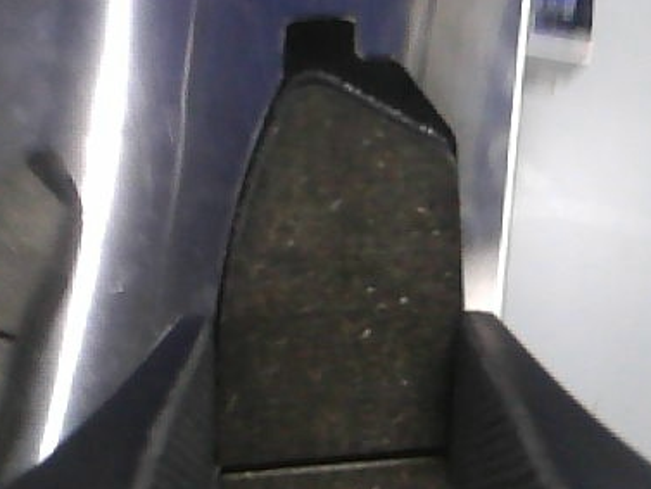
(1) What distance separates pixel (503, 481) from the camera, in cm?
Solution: 9.2 cm
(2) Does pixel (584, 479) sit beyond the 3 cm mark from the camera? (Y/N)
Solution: Y
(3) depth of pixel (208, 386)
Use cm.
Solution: 11.3 cm
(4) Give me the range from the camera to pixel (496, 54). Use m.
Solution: 0.294 m
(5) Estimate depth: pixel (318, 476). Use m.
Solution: 0.122 m
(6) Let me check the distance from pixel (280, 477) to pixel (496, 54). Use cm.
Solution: 20.9 cm
